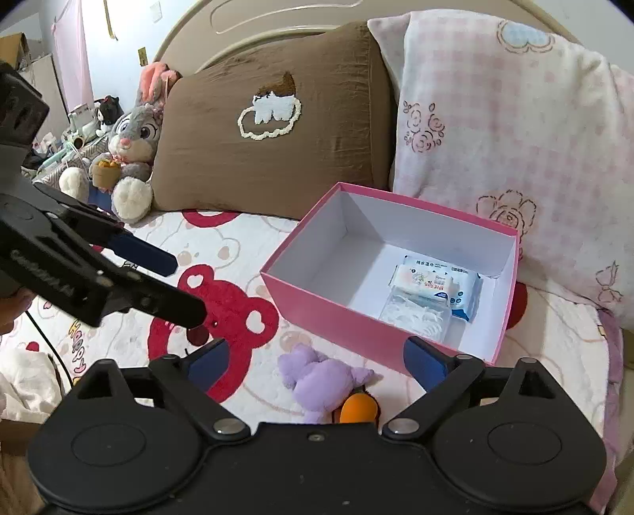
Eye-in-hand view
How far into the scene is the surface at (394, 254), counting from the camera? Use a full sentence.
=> The image puts the surface at (394, 254) at a depth of 46.8 cm.
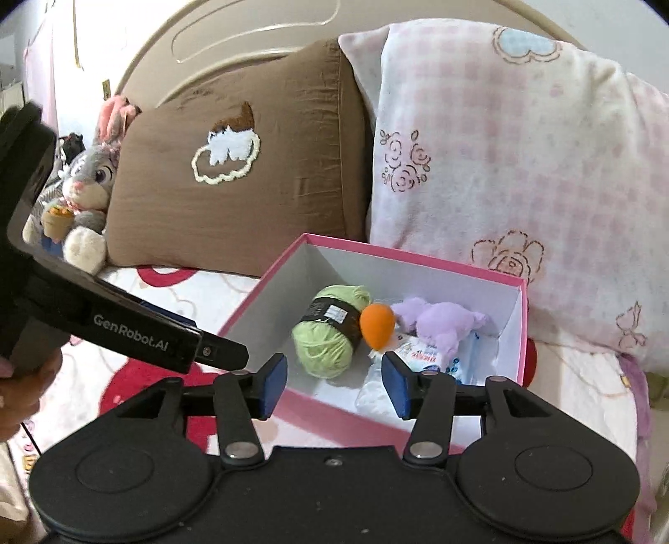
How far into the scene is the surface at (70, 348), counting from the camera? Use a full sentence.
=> The image puts the surface at (70, 348) at a depth of 43.7 cm.
